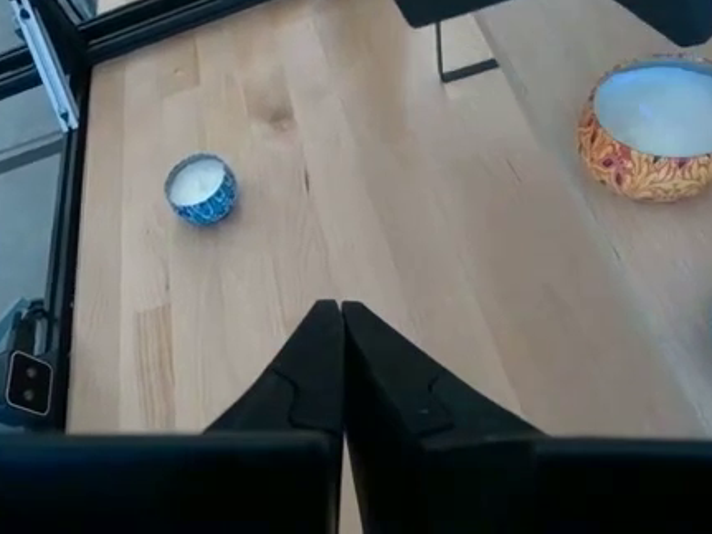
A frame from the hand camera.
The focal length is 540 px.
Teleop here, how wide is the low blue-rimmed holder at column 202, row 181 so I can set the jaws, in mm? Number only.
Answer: 60
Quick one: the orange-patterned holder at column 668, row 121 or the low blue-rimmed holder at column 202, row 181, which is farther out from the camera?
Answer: low blue-rimmed holder
